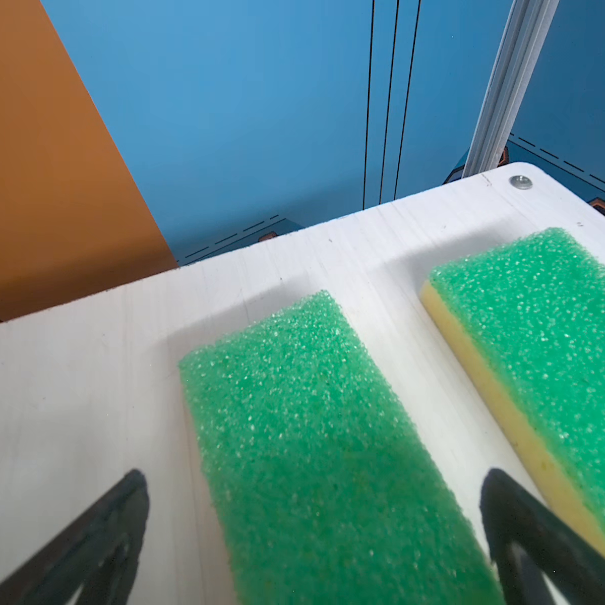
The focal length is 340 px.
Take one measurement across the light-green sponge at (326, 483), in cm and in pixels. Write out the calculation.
Actual size: about 6.5 cm
Edges: (223, 528), (421, 443)
Size in pixels = sqrt((421 - 223)^2 + (528 - 443)^2) = 215 px
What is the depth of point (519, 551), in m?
0.081
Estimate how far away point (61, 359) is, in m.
0.162
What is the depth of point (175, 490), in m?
0.125
